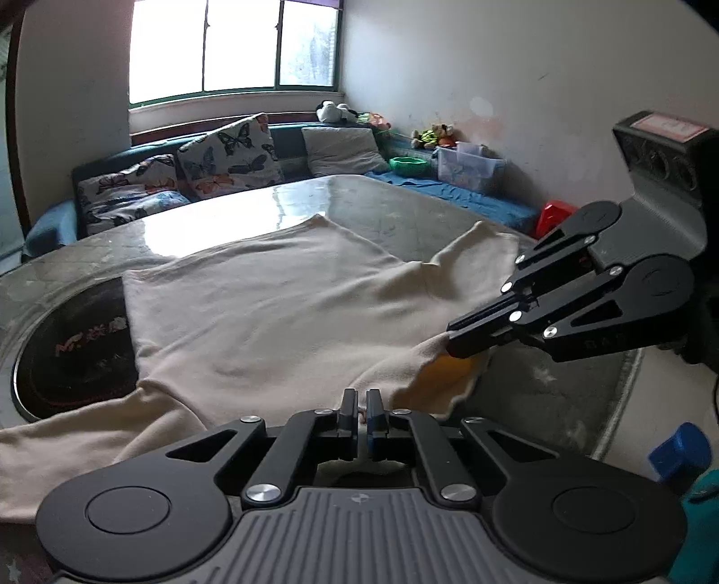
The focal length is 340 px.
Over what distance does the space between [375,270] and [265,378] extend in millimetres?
177

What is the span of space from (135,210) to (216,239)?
135.0 centimetres

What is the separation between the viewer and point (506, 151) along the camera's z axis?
1919 mm

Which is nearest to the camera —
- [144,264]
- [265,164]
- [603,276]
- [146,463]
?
[146,463]

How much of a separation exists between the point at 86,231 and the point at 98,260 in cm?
135.1

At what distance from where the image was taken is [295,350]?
0.24m

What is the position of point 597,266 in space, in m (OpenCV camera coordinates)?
(0.129, -0.028, 0.148)

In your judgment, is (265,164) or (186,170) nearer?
(186,170)

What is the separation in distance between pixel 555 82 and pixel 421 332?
7.163 ft

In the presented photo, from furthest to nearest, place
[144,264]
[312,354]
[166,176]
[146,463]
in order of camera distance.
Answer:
[166,176] > [144,264] > [312,354] > [146,463]

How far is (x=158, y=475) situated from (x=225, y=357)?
176 millimetres

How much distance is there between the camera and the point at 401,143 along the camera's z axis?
7.791 feet

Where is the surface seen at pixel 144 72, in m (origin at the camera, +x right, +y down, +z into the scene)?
(-1.709, -1.928, 1.666)

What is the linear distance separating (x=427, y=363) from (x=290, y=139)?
227.5 centimetres

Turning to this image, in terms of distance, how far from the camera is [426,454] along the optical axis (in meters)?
0.08

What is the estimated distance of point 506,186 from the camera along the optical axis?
203.1cm

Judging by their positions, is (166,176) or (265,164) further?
(265,164)

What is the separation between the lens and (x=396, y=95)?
238.6 centimetres

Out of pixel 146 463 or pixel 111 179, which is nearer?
pixel 146 463

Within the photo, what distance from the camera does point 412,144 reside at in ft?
7.44

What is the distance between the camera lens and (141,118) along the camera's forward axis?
1788 mm

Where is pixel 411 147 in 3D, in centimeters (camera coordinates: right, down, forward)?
(37.4, -128.5, 229.4)

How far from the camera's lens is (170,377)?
0.20m
